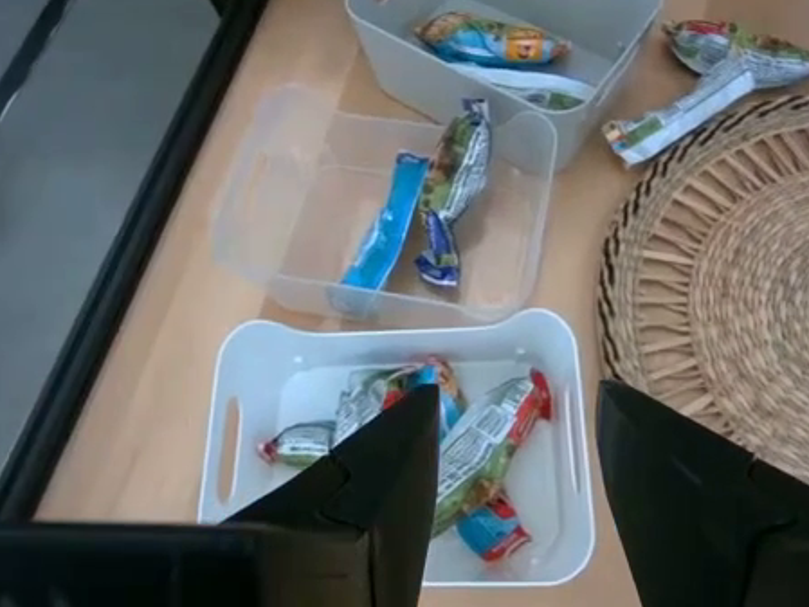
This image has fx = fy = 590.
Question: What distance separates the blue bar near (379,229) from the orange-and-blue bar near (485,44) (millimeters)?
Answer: around 189 millimeters

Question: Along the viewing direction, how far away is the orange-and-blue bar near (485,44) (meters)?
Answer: around 0.472 meters

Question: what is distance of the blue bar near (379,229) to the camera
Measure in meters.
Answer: around 0.408 meters

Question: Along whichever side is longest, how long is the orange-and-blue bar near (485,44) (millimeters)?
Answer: around 126 millimeters

